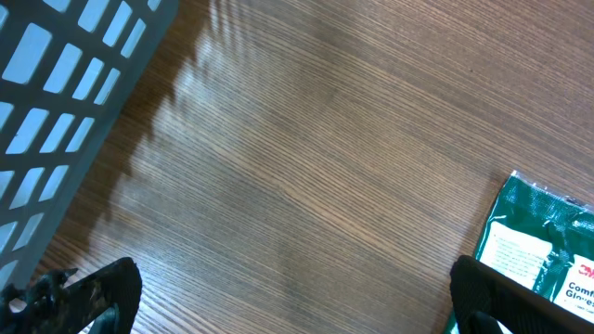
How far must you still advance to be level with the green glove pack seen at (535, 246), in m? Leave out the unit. 0.124
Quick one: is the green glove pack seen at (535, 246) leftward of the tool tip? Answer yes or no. no
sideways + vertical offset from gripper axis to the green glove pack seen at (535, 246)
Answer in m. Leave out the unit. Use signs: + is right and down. [0.197, 0.095]
